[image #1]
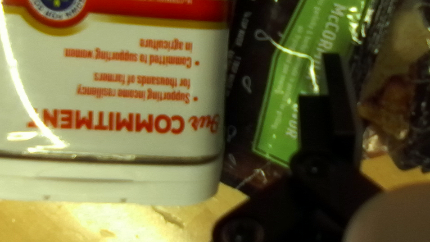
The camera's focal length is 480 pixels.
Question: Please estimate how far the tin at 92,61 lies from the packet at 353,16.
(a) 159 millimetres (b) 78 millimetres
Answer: b

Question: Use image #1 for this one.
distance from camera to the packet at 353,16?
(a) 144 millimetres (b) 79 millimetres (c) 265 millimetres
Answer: a

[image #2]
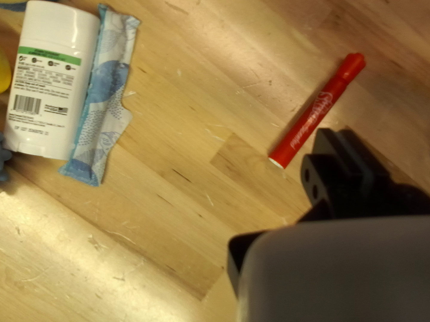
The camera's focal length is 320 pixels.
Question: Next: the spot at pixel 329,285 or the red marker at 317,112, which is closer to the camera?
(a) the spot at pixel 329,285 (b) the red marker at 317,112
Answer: a

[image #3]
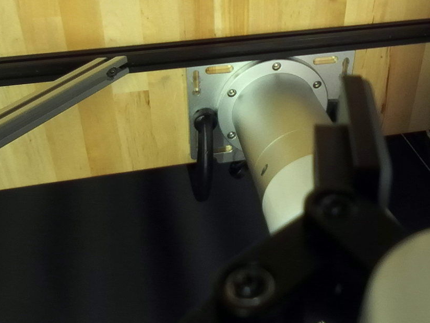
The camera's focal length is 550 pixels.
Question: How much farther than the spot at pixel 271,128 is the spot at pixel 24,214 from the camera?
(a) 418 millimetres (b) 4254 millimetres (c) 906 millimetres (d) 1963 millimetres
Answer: a

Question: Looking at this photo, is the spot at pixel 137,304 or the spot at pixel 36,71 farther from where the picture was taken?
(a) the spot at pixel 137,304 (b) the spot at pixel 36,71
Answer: a

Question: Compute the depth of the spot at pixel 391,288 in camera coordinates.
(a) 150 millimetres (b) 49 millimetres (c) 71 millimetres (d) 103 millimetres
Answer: c

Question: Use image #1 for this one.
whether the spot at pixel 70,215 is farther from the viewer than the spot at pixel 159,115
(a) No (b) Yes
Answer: b

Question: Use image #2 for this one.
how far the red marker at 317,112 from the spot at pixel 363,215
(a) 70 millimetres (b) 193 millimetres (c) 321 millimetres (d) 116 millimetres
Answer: b

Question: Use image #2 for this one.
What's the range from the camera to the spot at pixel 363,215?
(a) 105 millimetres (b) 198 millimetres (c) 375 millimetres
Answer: a

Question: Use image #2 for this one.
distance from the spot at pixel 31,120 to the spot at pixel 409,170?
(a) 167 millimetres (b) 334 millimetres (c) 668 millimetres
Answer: b

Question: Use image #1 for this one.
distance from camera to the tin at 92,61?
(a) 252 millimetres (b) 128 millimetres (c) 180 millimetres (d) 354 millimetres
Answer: b

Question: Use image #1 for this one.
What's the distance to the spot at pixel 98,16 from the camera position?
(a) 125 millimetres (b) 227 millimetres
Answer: a

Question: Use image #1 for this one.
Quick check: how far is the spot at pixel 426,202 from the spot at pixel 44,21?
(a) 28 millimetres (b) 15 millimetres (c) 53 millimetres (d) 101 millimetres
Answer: d

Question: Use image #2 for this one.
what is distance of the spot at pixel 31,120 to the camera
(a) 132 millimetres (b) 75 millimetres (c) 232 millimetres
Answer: c

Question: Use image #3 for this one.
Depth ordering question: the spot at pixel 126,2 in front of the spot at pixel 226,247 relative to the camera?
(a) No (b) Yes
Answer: b

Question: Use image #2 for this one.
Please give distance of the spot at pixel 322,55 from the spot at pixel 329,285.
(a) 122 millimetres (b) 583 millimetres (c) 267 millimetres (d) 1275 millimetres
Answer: c

